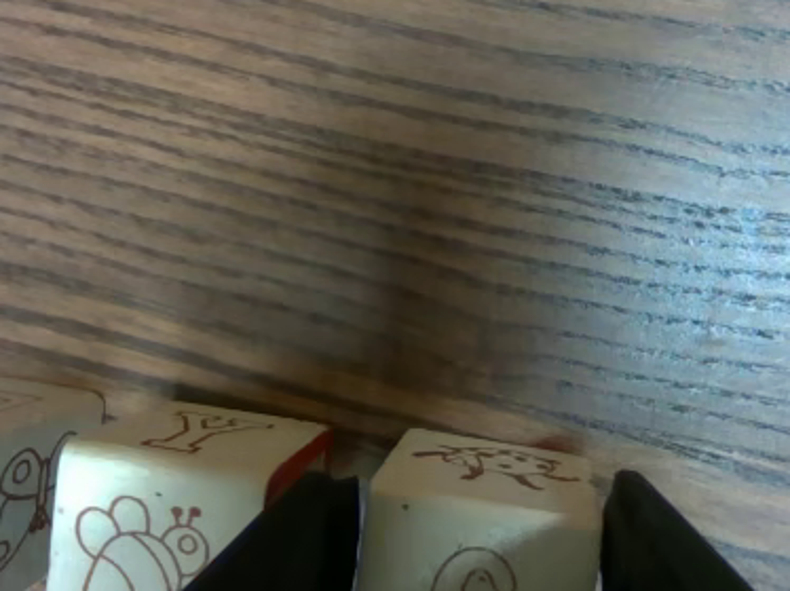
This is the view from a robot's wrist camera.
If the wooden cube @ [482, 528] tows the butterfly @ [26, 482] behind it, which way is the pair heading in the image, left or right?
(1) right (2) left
1
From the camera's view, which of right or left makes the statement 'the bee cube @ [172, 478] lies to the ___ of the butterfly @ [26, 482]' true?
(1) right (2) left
1
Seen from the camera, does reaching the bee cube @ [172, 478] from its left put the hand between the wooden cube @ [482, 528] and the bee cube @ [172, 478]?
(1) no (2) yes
1
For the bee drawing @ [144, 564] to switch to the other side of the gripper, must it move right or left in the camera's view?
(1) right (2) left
1
